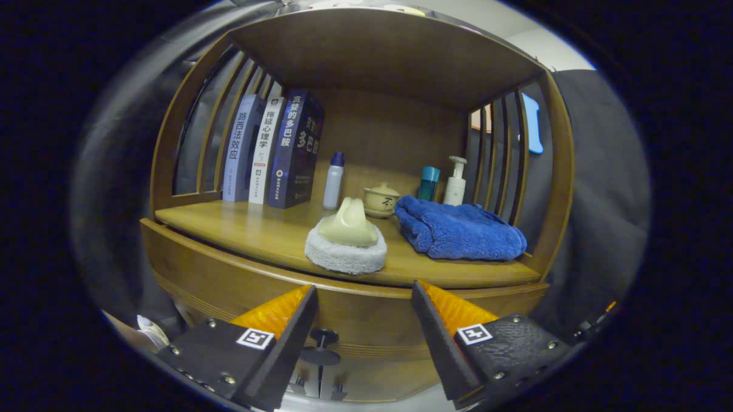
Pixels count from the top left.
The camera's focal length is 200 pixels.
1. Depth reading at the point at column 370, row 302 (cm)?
Approx. 13.6 cm.
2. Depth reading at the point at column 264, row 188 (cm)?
Approx. 34.3 cm.
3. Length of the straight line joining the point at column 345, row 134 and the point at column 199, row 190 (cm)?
Approx. 37.1 cm.
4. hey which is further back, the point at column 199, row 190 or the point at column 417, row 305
The point at column 199, row 190.
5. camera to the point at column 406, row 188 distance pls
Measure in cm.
Approx. 50.2 cm.
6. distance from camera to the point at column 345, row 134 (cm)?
Approx. 48.1 cm.
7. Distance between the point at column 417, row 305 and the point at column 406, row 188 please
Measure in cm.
Approx. 40.8 cm.
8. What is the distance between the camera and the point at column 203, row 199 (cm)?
Approx. 26.6 cm.
